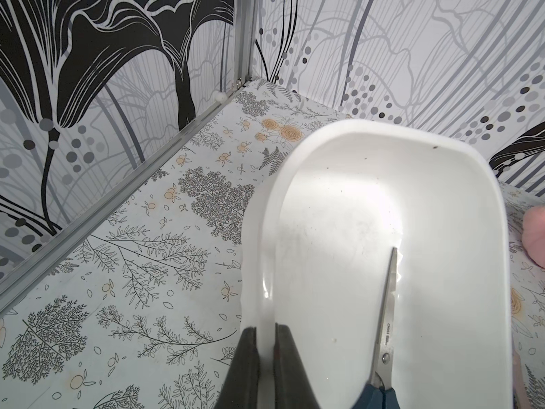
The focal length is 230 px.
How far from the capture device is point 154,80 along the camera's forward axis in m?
0.322

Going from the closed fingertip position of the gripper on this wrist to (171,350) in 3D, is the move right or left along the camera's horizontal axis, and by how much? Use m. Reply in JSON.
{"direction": "left", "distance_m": 0.087}

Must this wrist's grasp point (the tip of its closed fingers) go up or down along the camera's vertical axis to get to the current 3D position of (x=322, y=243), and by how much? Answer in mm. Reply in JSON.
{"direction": "up", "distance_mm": 26}

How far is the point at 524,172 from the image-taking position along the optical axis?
43.8 cm

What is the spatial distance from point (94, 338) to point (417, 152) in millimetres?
286

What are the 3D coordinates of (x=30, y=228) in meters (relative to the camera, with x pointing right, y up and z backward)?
(-0.280, -0.026, -0.253)

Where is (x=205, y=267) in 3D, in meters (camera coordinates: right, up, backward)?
(-0.074, -0.065, -0.250)

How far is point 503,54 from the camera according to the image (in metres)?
0.353

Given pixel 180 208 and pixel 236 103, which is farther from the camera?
pixel 236 103

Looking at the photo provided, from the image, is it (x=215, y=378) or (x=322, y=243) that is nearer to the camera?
(x=322, y=243)

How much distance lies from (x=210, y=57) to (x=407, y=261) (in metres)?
0.426

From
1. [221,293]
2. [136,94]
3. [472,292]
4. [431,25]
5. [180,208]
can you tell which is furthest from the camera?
[431,25]

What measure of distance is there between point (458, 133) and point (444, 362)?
419 millimetres

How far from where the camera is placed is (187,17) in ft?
1.068

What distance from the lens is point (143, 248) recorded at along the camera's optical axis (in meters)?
0.248

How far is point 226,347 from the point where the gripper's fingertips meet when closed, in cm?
14.6

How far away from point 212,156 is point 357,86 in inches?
12.22

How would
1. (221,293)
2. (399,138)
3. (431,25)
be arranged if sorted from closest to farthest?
(399,138)
(221,293)
(431,25)

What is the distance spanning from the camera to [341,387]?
152mm

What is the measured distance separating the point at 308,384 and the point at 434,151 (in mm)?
130

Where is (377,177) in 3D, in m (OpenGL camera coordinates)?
(0.073, 0.018, -0.166)

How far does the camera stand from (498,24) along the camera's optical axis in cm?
33.6

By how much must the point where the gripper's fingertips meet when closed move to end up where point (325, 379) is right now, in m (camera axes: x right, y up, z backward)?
(0.037, -0.053, -0.052)

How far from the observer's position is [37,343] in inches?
7.36

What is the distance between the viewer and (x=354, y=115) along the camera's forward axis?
48.5 cm

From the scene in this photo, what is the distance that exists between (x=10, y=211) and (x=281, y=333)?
31.4cm

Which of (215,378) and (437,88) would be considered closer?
(215,378)
